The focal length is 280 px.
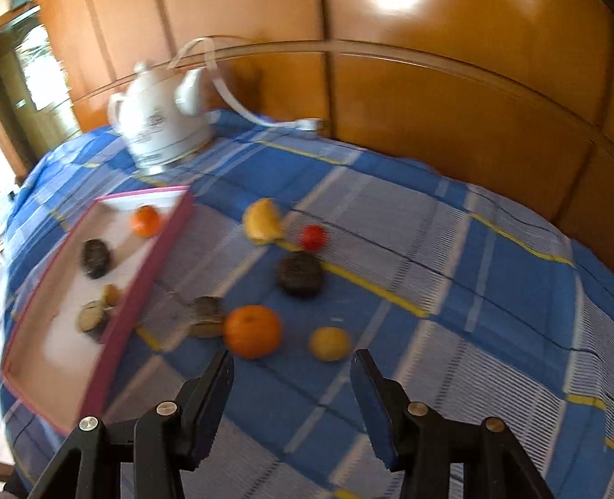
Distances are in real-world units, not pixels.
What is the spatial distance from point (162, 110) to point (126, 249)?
0.721 feet

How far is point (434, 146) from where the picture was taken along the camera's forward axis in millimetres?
352

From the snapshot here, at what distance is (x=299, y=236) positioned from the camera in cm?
28.2

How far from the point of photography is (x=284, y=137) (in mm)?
433

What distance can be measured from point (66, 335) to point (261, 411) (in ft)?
0.779

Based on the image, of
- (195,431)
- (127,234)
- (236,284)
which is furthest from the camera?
(127,234)

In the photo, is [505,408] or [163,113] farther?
[163,113]

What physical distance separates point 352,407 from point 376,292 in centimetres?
10.1

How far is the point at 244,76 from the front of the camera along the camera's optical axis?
433 millimetres

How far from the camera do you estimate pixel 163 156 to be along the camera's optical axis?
0.391 meters

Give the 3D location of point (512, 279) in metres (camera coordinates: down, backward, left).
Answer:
(0.024, -0.229, -0.215)

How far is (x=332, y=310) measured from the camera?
0.740 ft

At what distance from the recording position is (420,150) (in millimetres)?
368

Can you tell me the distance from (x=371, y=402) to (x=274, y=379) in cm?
12.8

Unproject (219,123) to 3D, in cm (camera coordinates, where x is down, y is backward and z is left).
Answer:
(-26.8, -51.6, 17.6)

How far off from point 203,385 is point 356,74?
41.1 cm

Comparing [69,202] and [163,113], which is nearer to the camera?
[163,113]

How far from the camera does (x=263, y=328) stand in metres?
0.186

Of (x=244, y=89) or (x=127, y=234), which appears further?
(x=244, y=89)

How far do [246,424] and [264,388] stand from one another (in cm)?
3.1

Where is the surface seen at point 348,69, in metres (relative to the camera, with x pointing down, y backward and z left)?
(-0.265, -0.340, -0.064)

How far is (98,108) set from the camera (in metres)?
0.793

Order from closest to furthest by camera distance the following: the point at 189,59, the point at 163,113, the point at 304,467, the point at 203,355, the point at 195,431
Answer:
1. the point at 195,431
2. the point at 304,467
3. the point at 203,355
4. the point at 163,113
5. the point at 189,59
